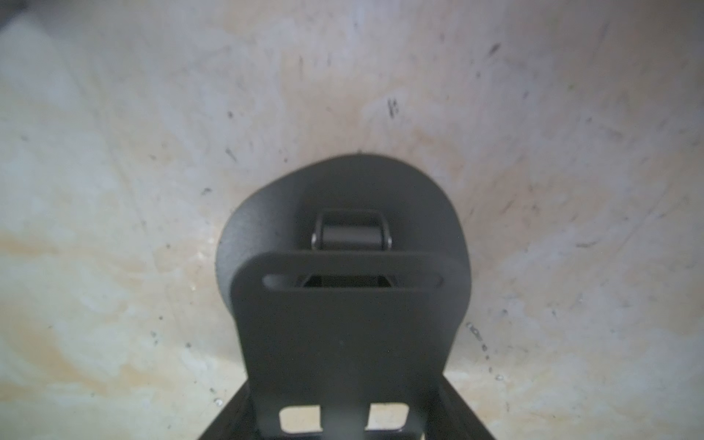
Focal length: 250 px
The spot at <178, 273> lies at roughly 82 millimetres from the camera.
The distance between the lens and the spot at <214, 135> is 65 millimetres.
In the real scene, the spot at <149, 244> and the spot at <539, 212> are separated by 121 millimetres, point to point.
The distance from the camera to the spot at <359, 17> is 56 millimetres.
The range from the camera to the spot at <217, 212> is 74 millimetres.
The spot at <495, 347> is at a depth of 96 millimetres.
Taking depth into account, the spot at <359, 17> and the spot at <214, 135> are 45 millimetres apart.
